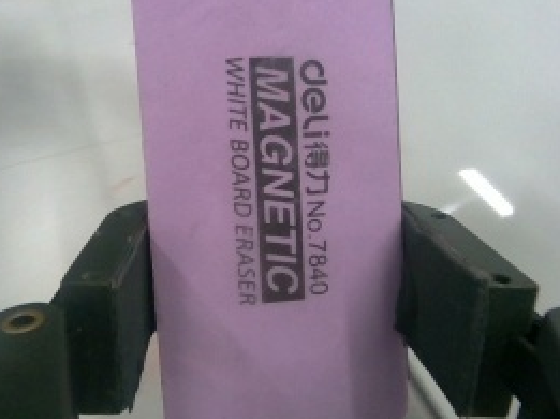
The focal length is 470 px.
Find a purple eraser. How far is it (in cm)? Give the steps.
Position in the image: (267, 44)
Edge pixels: (151, 210), (400, 197)
Size in pixels = sqrt((400 - 151)^2 + (210 - 197)^2) = 249 px
Physical size ≈ 4.8 cm
Distance = focal length * physical size / size in pixels = 470 * 4.8 / 249 = 9.1 cm
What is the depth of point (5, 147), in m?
0.296
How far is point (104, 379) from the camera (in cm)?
7.3
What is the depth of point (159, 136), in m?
0.087
